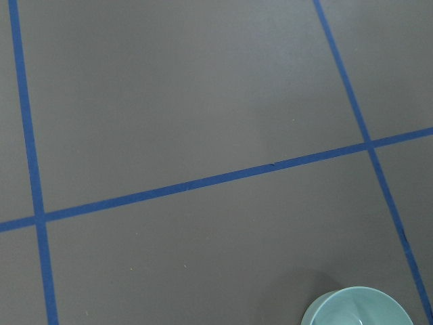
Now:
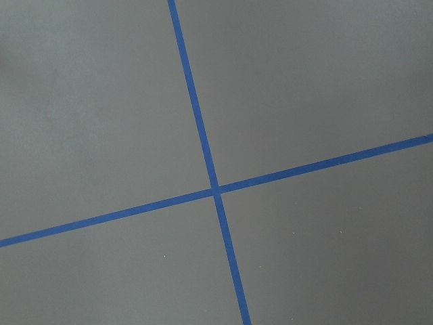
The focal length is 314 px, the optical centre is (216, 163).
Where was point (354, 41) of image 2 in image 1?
[208, 65]
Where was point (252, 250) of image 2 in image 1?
[79, 292]
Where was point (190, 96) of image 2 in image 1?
[20, 105]
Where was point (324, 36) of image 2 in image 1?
[178, 57]
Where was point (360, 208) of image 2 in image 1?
[206, 238]
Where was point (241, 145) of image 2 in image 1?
[77, 165]
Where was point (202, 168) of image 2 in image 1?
[25, 191]
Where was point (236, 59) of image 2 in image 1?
[81, 69]
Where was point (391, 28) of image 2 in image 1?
[243, 57]
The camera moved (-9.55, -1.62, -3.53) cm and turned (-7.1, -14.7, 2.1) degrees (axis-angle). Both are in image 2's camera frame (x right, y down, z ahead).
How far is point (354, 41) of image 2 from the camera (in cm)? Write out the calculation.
Match in image 1: (208, 65)
Lens distortion: small
Without the rotation = (208, 65) rotated by (7.1, 14.7, -2.1) degrees = (287, 16)
Parallax in x = 287 - 354 = -67 px
Pixels from centre = 287 - 216 = 71 px
Depth = (focal length × move right - pixels from centre × move ahead) / parallax = (314 × (-9.55) - 71 × (-3.53)) / (-67) = (-2998.7 - (-250.63)) / (-67) = -2748.07 / (-67) = 41.0 cm
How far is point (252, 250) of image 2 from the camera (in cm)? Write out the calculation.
Match in image 1: (79, 292)
Lens distortion: small
Without the rotation = (79, 292) rotated by (7.1, 14.7, -2.1) degrees = (174, 244)
Parallax in x = 174 - 252 = -78 px
Pixels from centre = 174 - 216 = -42 px
Depth = (focal length × move right - pixels from centre × move ahead) / parallax = (314 × (-9.55) - (-42) × (-3.53)) / (-78) = (-2998.7 - 148.26) / (-78) = -3146.96 / (-78) = 40.3 cm
